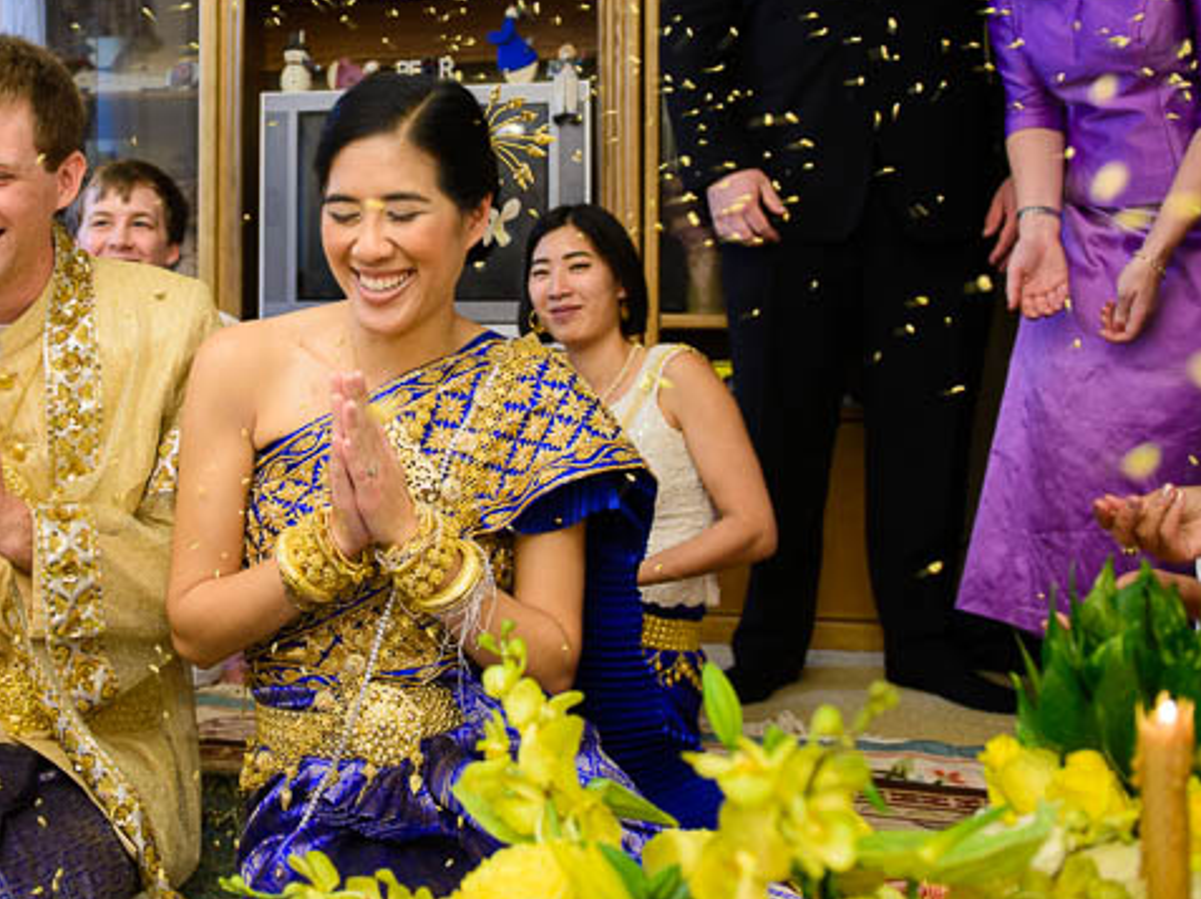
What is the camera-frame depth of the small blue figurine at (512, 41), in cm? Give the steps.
Opposite edges: (502, 18), (534, 78)
Actual span across the view ≈ 21.2 cm
Apparent span = √((534 − 502)² + (78 − 18)²) = 68 px
Focal length ≈ 1470 px
Depth = focal length × actual span / apparent span = 1470 × 21.2 / 68 = 458.3 cm
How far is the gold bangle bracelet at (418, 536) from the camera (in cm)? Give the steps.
Opposite edges: (435, 508), (387, 574)
Actual span across the view ≈ 7.9 cm
Apparent span = √((435 − 387)² + (574 − 508)²) = 82 px
Depth = focal length × actual span / apparent span = 1470 × 7.9 / 82 = 141.6 cm
